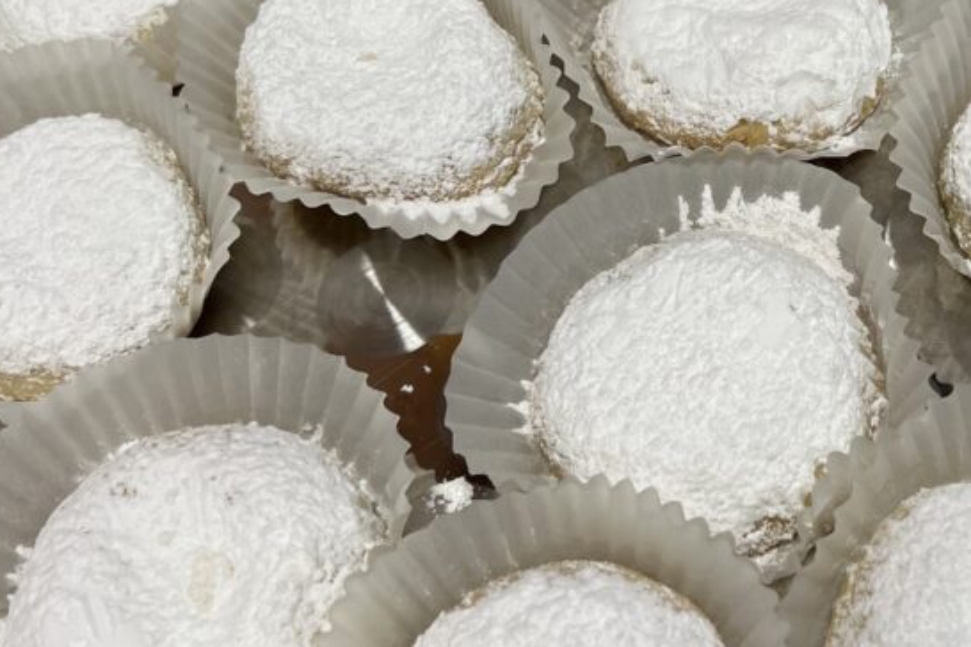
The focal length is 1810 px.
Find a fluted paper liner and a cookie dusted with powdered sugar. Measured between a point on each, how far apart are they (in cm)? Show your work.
Fluted paper liner: pixel (610, 242), depth ≈ 25.6 cm
Cookie dusted with powdered sugar: pixel (185, 614), depth ≈ 21.6 cm
Offset in the image plane ≈ 6.5 cm
Depth offset = 25.6 - 21.6 = 4.0 cm
Total distance = √(offset in the image plane² + depth offset²) = √(6.5² + 4.0²) = 7.6 cm
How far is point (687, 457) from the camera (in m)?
0.23
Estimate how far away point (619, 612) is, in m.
0.21
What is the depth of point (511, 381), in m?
0.25
